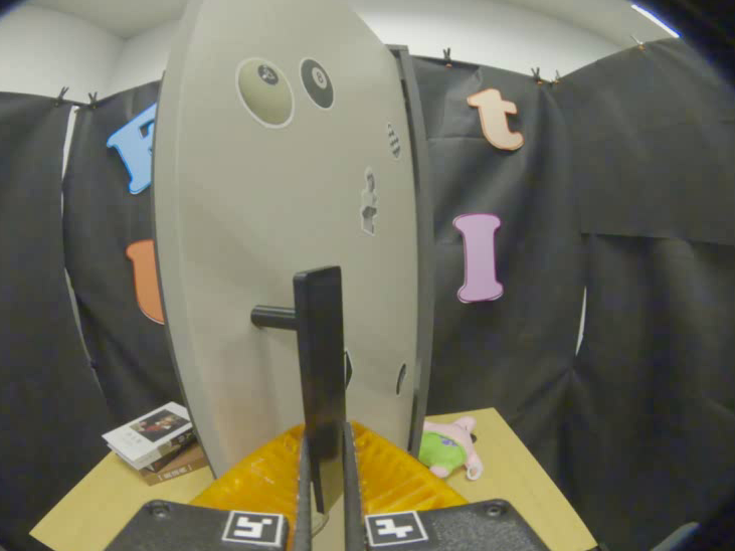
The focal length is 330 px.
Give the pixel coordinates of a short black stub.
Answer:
[273,316]

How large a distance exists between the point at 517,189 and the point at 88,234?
4.918ft

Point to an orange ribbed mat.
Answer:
(266, 479)

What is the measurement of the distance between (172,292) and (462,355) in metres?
1.065

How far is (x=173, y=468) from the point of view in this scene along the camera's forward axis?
54.2 cm

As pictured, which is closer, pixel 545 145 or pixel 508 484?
pixel 508 484

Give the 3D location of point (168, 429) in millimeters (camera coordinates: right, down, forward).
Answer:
(-472, 420, 602)

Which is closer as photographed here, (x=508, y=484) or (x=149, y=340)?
(x=508, y=484)

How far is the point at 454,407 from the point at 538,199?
2.923 ft

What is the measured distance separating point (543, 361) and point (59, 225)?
6.197ft

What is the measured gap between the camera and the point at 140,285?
0.908m

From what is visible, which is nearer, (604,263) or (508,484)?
(508,484)

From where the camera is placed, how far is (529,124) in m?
0.975

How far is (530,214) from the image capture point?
3.312 ft

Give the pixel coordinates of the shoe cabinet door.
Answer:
[274,233]

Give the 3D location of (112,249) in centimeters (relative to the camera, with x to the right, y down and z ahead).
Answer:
(-86.5, -12.8, 88.3)

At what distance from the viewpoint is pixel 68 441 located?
644mm

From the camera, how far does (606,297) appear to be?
2.992 feet

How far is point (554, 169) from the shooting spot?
3.258ft

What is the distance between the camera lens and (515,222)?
3.320ft
